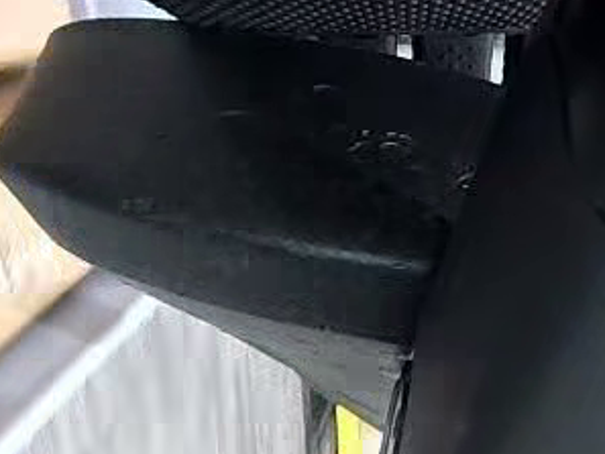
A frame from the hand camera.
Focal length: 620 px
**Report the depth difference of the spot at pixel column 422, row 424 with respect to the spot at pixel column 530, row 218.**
About 2.0 centimeters

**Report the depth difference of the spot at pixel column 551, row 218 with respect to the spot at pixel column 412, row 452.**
About -2.6 centimeters

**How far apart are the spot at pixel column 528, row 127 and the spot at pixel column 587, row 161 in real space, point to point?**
About 0.8 centimeters

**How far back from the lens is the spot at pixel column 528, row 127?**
About 5.9 centimeters

